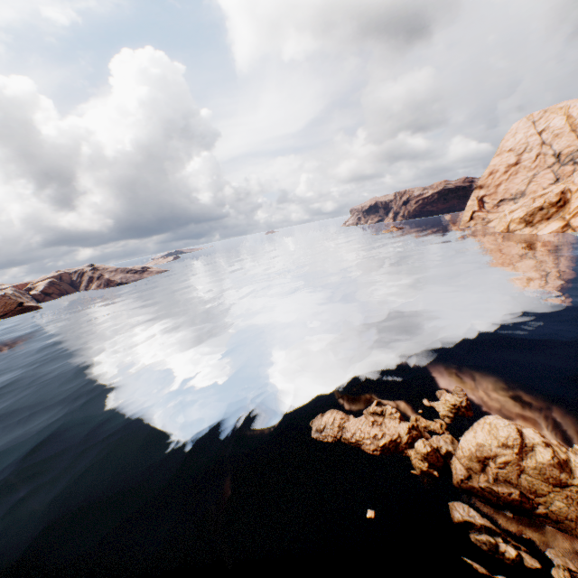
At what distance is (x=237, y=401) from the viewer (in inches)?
863

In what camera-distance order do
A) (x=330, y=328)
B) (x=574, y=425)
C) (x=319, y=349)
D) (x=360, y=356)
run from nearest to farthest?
(x=574, y=425) → (x=360, y=356) → (x=319, y=349) → (x=330, y=328)

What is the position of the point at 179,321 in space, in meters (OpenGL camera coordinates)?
(-18.02, -5.27, -47.47)

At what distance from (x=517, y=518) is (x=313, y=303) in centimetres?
3216

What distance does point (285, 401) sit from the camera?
20688 millimetres

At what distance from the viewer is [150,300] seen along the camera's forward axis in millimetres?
71188

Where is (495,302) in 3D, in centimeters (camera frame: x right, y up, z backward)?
(2138, -145, -2994)

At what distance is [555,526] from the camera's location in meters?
10.3

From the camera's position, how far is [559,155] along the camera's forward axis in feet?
241

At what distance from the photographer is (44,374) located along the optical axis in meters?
35.8

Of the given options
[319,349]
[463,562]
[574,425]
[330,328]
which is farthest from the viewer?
[330,328]

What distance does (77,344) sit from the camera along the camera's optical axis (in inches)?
1805

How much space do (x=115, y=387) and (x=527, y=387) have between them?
3344cm

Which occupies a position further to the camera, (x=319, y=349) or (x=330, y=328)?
(x=330, y=328)

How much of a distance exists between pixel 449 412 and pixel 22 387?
43120 millimetres

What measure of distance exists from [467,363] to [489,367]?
135 cm

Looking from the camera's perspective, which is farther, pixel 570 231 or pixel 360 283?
pixel 570 231

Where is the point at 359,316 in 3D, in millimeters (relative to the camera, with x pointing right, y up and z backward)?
(8264, -3211, -33688)

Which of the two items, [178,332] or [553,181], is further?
[553,181]

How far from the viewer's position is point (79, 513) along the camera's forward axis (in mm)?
14992

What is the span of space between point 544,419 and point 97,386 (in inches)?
1417

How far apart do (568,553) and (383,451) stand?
22.5ft

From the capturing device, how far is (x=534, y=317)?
2541 cm
